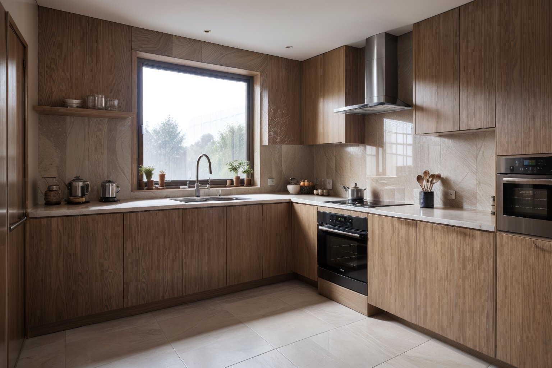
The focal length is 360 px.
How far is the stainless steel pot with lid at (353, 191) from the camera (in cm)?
339.8
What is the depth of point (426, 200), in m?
2.951
